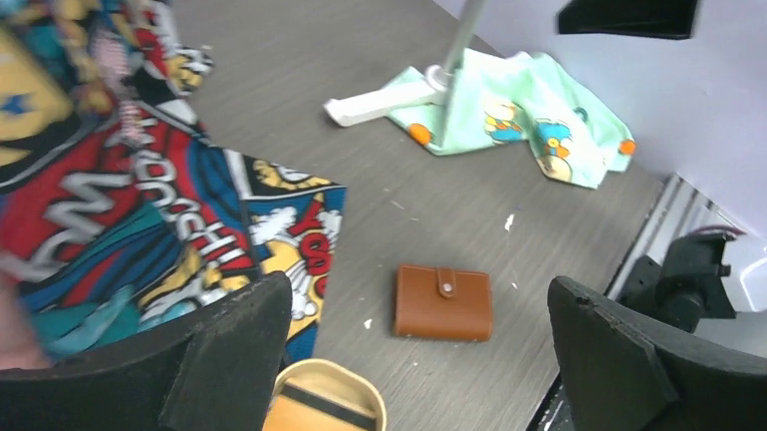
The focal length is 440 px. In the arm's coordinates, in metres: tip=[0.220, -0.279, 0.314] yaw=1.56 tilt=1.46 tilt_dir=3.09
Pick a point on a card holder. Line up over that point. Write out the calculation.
Card holder: pixel (443, 303)
Going straight down, the gripper lands at: (331, 419)
Offset right in the picture ≈ 0.102 m
Offset up in the picture ≈ 0.118 m
Picture right, in the arm's axes = (cos(yaw), sin(yaw)) = (cos(1.56), sin(1.56)) = (0.011, 1.000)
Picture up, in the arm's axes = (-sin(yaw), cos(yaw)) = (-1.000, 0.011)
Move = offset right × picture right + offset up × picture up = 0.102 × (0.011, 1.000) + 0.118 × (-1.000, 0.011) = (-0.117, 0.103) m
New position = tip + move = (0.220, -0.279) + (-0.117, 0.103) = (0.103, -0.176) m
Distance to move = √((-0.117)² + 0.103²) = 0.156 m
Lined up already (within 0.02 m)? 0.156 ≥ 0.02, so no
